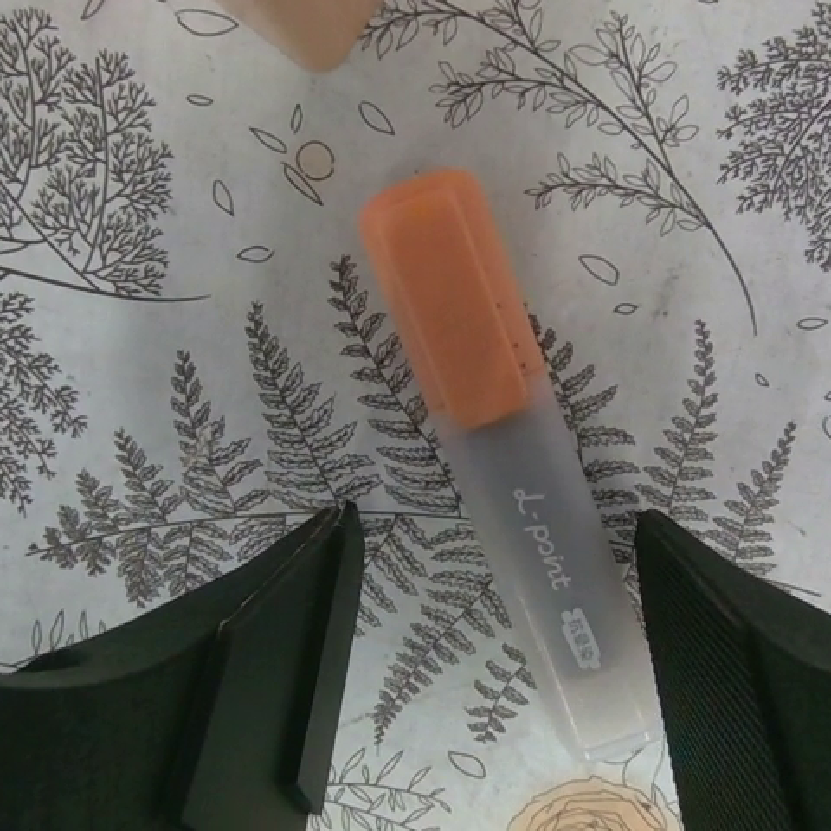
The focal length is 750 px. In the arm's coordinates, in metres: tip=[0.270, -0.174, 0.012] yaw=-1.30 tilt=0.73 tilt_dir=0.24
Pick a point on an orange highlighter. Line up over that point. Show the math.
Orange highlighter: pixel (433, 241)
Where the gripper would land: (494, 517)
Offset right in the image ≈ -0.010 m
Offset up in the image ≈ 0.053 m
Image right, in the arm's axes = (cos(yaw), sin(yaw)) = (cos(-1.30), sin(-1.30)) = (0.267, -0.964)
Image up, in the arm's axes = (-sin(yaw), cos(yaw)) = (0.964, 0.267)
Move = offset right × image right + offset up × image up = -0.010 × (0.267, -0.964) + 0.053 × (0.964, 0.267) = (0.048, 0.024) m
Goal = tip + move = (0.270, -0.174) + (0.048, 0.024) = (0.318, -0.150) m
Distance to move = √(0.048² + 0.024²) = 0.054 m
Already lined up (within 0.02 m)? 0.054 ≥ 0.02, so no
